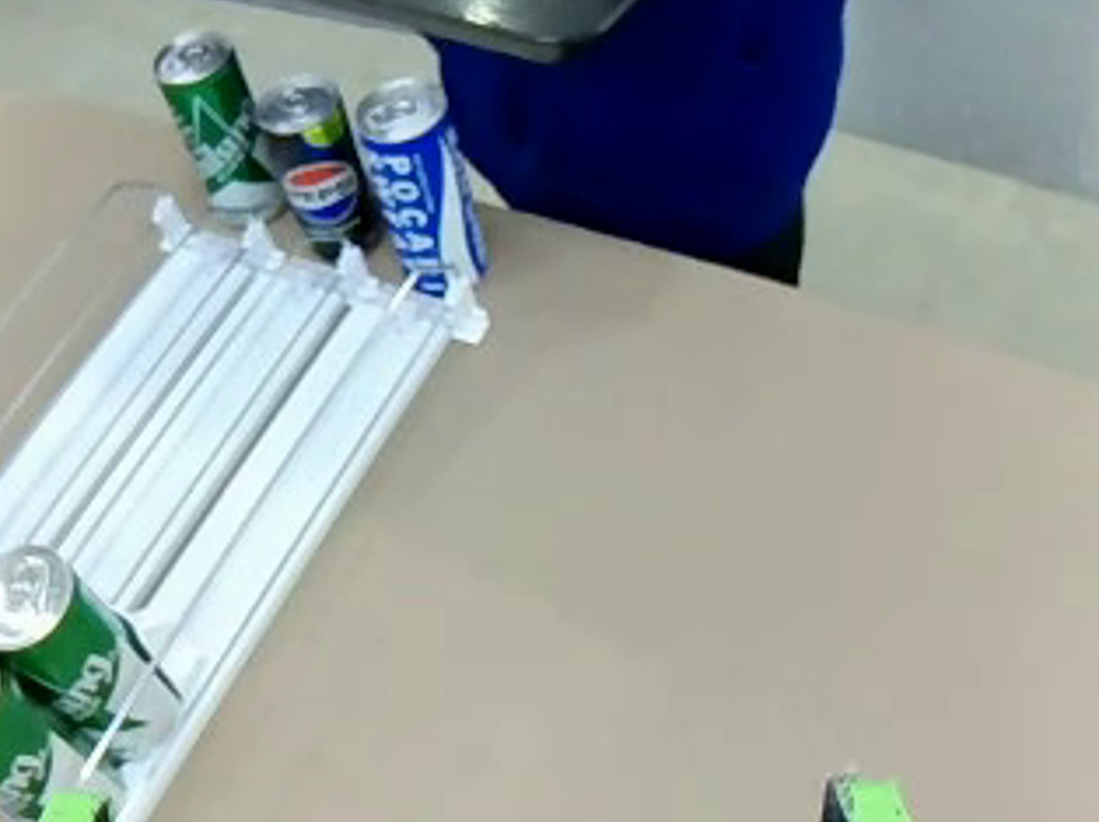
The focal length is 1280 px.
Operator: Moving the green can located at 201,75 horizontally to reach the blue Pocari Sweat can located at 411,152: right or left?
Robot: right
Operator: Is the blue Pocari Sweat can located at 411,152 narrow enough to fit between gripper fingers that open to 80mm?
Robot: yes
